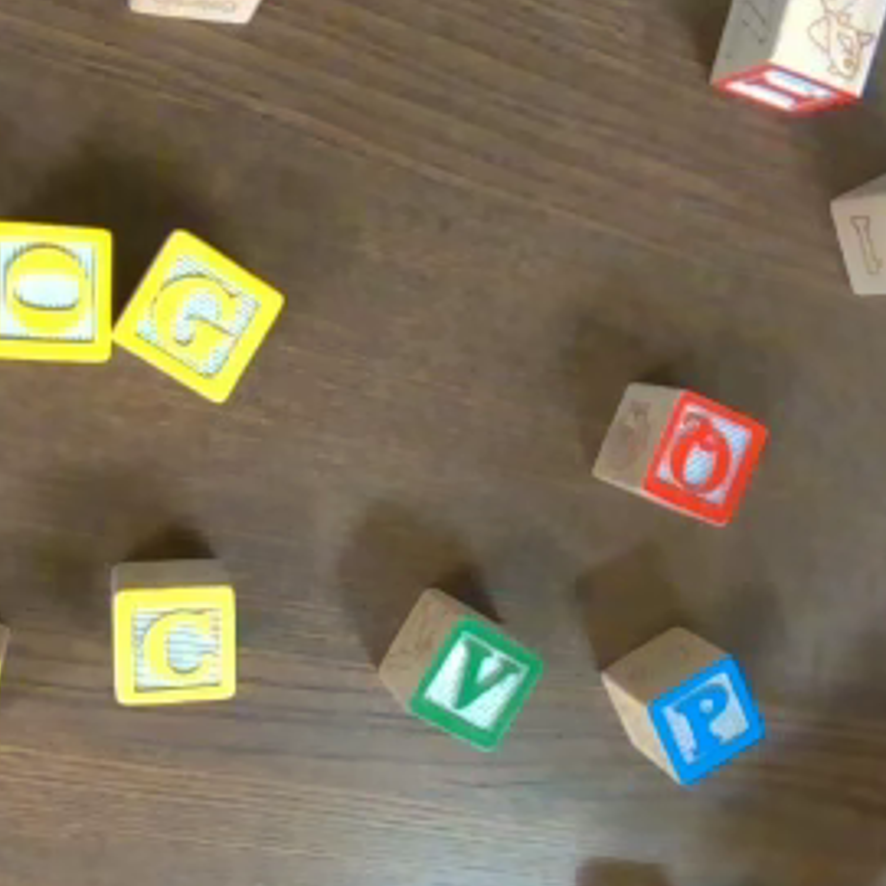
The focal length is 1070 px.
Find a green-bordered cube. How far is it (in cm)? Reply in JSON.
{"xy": [456, 668], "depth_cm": 28.7}
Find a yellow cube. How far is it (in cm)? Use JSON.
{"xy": [204, 312], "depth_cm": 25.2}
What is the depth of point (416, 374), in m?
0.299
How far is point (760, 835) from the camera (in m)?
0.361
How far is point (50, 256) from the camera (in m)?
0.241
